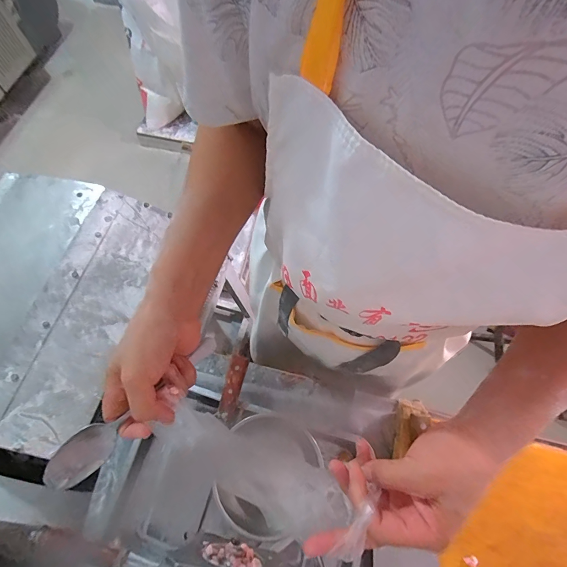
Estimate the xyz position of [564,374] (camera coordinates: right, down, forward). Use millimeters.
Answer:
(245, 80, 297)

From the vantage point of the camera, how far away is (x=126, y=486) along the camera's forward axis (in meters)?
0.574

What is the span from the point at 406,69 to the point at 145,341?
0.293m

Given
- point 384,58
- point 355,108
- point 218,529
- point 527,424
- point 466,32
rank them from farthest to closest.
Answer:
point 218,529
point 527,424
point 355,108
point 384,58
point 466,32

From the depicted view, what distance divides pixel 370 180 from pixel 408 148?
1.03 inches

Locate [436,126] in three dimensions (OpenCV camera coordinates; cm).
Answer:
(7.7, -8.0, 17.3)

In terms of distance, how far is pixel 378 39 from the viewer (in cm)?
16.4

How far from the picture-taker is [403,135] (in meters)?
0.187

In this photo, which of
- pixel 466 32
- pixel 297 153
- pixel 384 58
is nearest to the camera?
pixel 466 32

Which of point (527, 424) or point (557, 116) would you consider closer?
point (557, 116)

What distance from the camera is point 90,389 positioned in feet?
2.022

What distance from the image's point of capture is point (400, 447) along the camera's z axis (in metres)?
0.549

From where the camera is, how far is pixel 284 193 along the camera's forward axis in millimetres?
309

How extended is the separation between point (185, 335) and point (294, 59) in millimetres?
266

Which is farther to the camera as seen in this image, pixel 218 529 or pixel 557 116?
pixel 218 529

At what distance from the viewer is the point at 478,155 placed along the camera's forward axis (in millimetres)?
173

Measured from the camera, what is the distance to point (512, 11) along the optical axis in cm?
12.8

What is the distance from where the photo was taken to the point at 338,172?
0.212 meters

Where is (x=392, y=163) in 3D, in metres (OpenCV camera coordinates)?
(0.057, -0.063, 0.179)

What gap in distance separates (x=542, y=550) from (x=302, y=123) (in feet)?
2.180

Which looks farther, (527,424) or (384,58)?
(527,424)

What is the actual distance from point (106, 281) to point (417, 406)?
25.23 inches

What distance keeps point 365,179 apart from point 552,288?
0.442ft
